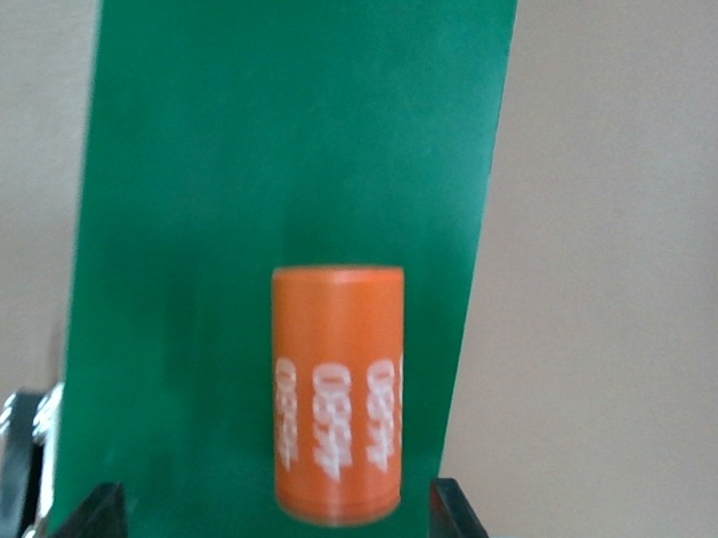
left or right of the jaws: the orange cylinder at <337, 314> right
